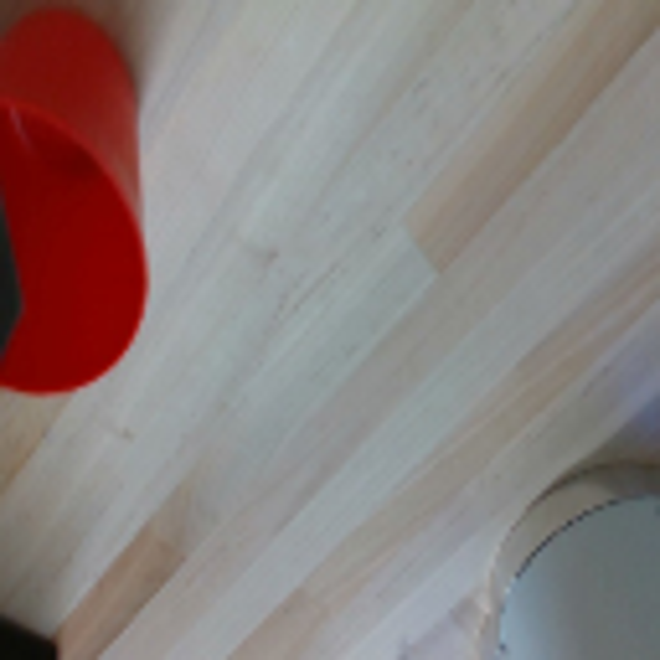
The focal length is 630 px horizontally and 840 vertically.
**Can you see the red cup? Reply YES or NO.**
YES

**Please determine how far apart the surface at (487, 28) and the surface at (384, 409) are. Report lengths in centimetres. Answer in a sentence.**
The straight-line distance between the surface at (487, 28) and the surface at (384, 409) is 16.3 cm.

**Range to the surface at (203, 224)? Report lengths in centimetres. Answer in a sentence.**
The surface at (203, 224) is at a depth of 29.2 cm.

